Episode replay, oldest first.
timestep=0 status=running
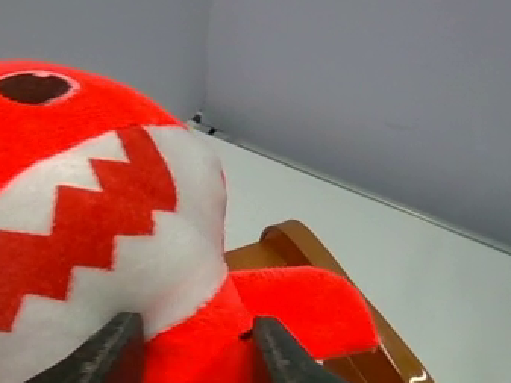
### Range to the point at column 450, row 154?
72.8 cm

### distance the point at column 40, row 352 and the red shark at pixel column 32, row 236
2.5 cm

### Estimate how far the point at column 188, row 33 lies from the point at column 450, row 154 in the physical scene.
34.4 cm

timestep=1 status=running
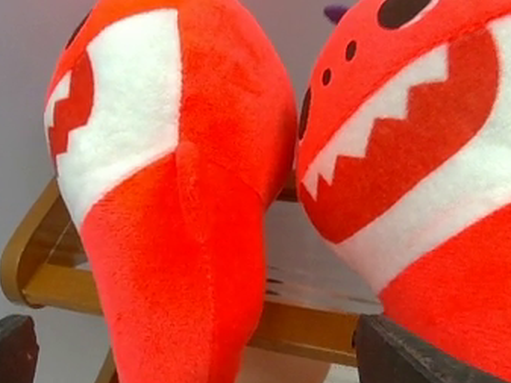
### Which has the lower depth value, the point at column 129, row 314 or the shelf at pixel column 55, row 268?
The point at column 129, row 314

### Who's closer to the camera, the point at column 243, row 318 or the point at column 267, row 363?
The point at column 243, row 318

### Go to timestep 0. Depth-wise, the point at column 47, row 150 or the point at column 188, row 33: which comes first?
The point at column 47, row 150

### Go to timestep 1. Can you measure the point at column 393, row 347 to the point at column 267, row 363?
18.2 cm

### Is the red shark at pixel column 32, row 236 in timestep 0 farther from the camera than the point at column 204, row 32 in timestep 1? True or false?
False

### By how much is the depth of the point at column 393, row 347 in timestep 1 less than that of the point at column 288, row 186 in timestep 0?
62.5 cm

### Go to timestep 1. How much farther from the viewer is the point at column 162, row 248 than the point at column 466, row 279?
2.9 cm

